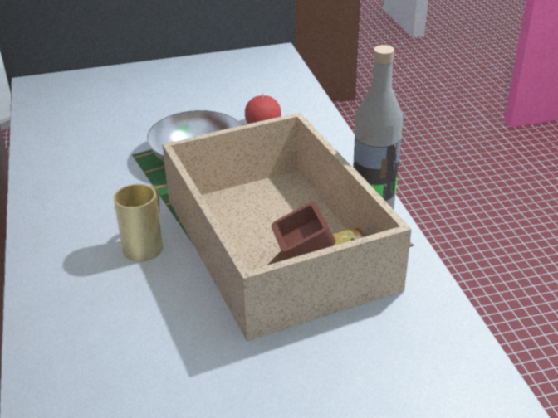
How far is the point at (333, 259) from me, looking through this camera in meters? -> 1.06 meters
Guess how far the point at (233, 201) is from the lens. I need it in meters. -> 1.35 meters
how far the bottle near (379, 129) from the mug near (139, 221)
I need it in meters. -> 0.41 meters
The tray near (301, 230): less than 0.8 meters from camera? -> no
